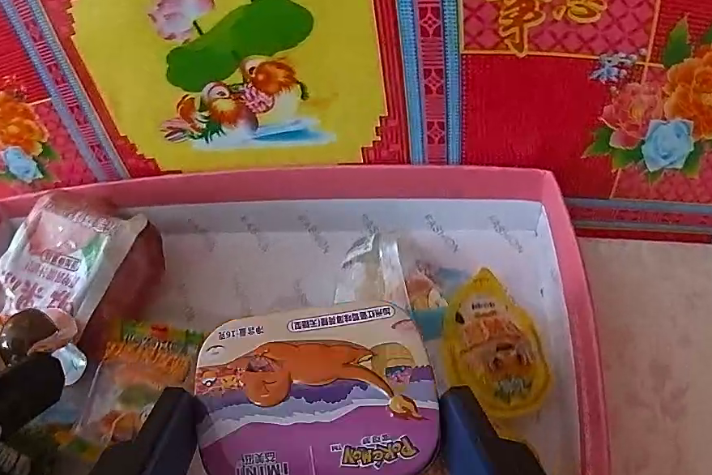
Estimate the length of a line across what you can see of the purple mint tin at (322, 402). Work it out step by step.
Physical span: about 5.5 cm
Edges: (204, 419), (435, 386)
Span in pixels = sqrt((435 - 204)^2 + (419 - 386)^2) = 233 px
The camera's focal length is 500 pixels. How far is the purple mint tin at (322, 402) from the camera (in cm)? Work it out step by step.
Distance = focal length * physical span / span in pixels = 500 * 5.5 / 233 = 11.8 cm
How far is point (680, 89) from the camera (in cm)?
12.9
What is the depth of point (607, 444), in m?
0.108
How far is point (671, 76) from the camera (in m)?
0.127
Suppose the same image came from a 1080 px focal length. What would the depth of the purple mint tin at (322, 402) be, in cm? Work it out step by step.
Distance = focal length * physical span / span in pixels = 1080 * 5.5 / 233 = 25.5 cm
